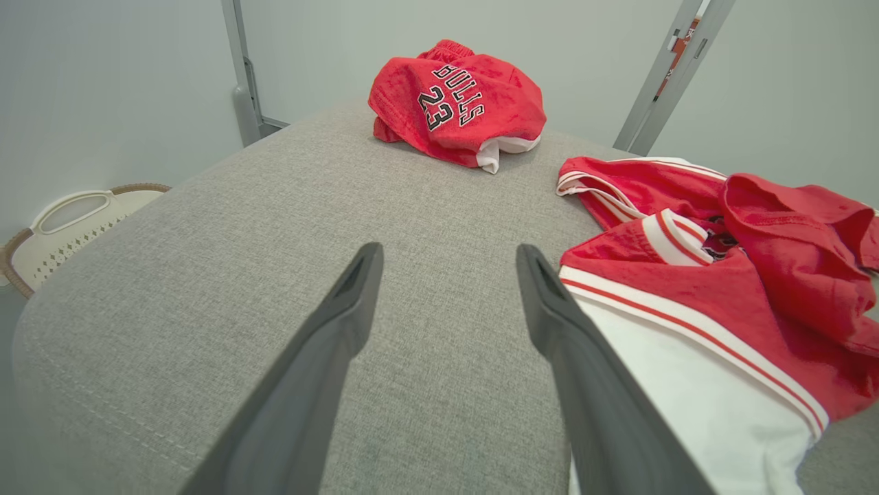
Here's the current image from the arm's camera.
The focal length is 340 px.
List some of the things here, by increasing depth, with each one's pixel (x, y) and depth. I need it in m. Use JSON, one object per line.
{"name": "red and white jacket", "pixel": [738, 304], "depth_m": 0.188}
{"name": "red and white jacket", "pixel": [450, 102], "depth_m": 0.313}

